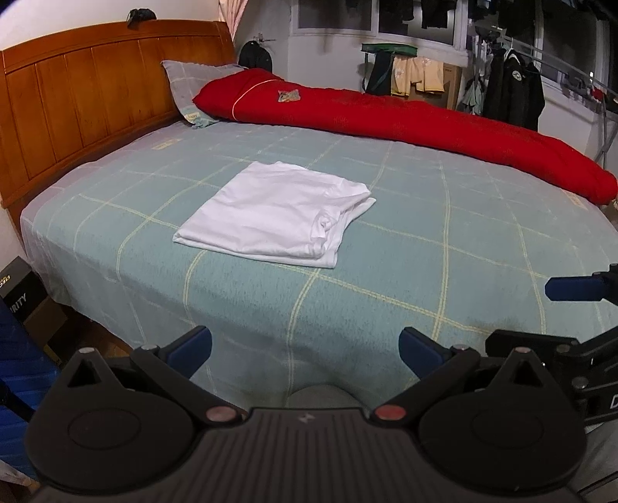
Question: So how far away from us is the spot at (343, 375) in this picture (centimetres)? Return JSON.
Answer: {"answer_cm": 30.4}

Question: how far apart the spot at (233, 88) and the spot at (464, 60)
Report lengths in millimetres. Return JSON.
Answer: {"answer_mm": 1971}

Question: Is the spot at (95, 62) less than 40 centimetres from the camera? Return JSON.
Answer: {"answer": false}

